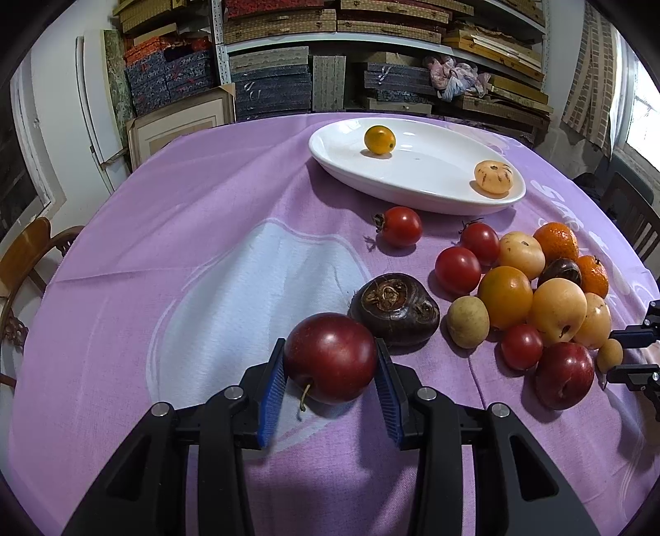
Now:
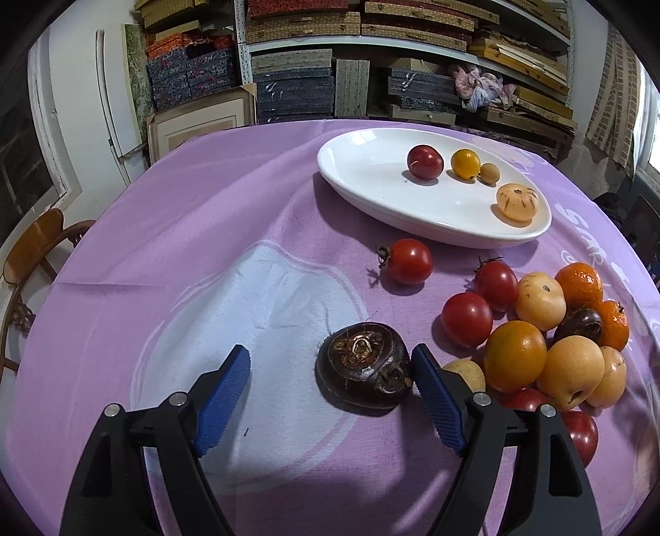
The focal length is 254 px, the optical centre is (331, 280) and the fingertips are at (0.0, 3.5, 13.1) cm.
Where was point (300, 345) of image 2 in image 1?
[316, 301]
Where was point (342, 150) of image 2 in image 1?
[331, 137]
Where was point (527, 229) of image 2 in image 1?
[504, 199]
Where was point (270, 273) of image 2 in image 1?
[279, 248]
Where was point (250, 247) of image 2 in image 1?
[258, 224]
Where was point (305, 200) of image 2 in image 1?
[303, 182]
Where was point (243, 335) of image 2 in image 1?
[261, 303]
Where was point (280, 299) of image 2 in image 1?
[292, 269]
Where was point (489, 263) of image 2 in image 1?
[472, 224]
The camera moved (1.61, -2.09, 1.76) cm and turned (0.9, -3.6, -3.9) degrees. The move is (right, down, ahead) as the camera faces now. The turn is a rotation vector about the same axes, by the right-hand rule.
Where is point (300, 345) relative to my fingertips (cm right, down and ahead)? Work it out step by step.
In image 1: (316, 301)
Lens distortion: small
With the camera's turn undone = (316, 301) rotated by (-0.9, 3.6, 3.9) degrees = (330, 304)
Parallax in y = 304 − 345 = -41 px
Pixels from centre = 304 − 280 = 24 px
Depth = (focal length × move down − pixels from centre × move ahead) ÷ parallax = (254 × (-2.09) − 24 × 1.76) ÷ (-41) = (-530.86 − 42.24) ÷ (-41) = -573.1 ÷ (-41) = 14.0 cm
Right of the camera = (x − centre x) × depth ÷ focal length = (300 − 331) × 14.0 ÷ 254 = -1.7 cm
Down from the camera = (y − centre y) × depth ÷ focal length = (345 − 280) × 14.0 ÷ 254 = 3.6 cm
Offset = (right, down, depth) − fingertips = (-1.7, 3.6, 14.0) − (0.0, 3.5, 13.1) = (-1.7, 0.1, 0.9) cm
Between the fingers? maybe
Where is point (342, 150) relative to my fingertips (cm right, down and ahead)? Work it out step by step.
In image 1: (331, 137)
Lens distortion: noticeable, but triangulation still works here
With the camera's turn undone = (331, 137) rotated by (-0.9, 3.6, 3.9) degrees = (356, 143)
Parallax in x = 356 − 342 = 14 px
Pixels from centre = 356 − 331 = 25 px
Depth = (focal length × move right − pixels from centre × move ahead) ÷ parallax = (254 × 1.61 − 25 × 1.76) ÷ 14 = (408.94 − 44) ÷ 14 = 364.94 ÷ 14 = 26.1 cm
Right of the camera ≈ 1.3 cm
Down from the camera ≈ -14.8 cm
Offset = (right, down, depth) − fingertips = (1.3, -14.8, 26.1) − (0.0, 3.5, 13.1) = (1.3, -18.3, 13.0) cm
Between the fingers? no
